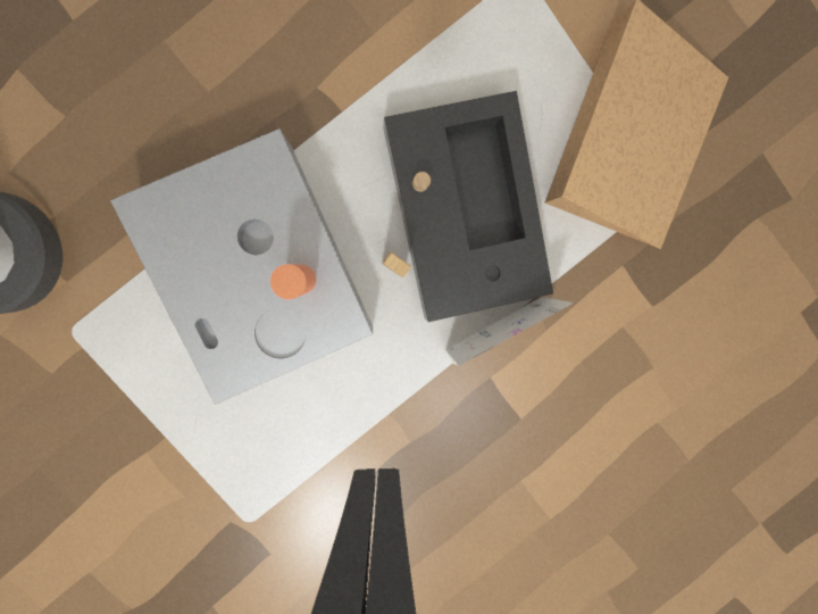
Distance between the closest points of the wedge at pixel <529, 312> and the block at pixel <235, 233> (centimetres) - 6 centimetres
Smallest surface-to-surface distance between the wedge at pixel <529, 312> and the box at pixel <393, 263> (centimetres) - 7 centimetres
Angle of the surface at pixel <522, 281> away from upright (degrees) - 90°
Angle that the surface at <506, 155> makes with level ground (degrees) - 85°
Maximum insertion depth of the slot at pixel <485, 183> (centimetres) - 2 centimetres
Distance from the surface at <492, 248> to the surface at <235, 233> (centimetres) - 18 centimetres
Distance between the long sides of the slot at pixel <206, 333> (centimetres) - 1 centimetre
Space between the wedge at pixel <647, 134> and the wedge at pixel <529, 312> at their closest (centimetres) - 7 centimetres
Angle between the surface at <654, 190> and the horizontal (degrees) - 18°
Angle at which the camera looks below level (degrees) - 83°
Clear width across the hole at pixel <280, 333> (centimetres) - 4 centimetres
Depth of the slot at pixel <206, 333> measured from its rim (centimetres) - 1 centimetre
